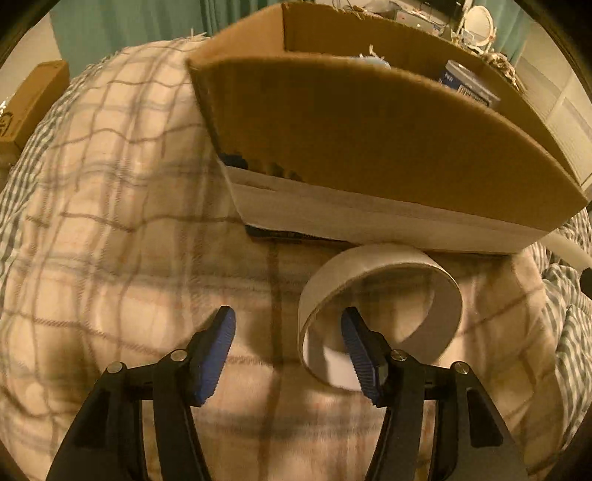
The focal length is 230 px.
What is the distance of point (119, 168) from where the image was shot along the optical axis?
0.15 meters

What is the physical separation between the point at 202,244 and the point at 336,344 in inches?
3.89

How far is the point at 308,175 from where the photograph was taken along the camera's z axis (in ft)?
0.24

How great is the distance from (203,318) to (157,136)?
173 mm

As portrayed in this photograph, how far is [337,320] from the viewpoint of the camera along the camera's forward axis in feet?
0.41

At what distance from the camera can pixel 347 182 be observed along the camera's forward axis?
0.07m

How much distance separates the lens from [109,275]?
0.411ft

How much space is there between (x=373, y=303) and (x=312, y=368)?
5.5 cm

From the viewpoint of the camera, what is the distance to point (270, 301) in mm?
122

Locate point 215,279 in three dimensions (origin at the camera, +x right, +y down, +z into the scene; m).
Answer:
(-0.045, 0.021, 0.121)

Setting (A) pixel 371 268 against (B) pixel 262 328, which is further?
(B) pixel 262 328

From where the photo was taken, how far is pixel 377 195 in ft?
0.25

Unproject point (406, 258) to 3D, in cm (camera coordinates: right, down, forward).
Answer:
(4.8, 0.7, 9.0)

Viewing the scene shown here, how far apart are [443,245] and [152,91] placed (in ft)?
1.00

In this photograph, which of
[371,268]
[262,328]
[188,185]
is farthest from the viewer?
[188,185]

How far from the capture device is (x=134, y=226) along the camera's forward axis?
143 millimetres

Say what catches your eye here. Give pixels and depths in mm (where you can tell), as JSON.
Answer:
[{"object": "white tape ring", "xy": [381, 307]}, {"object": "cardboard box", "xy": [370, 148], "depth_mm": 59}]

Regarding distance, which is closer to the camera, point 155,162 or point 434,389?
point 434,389
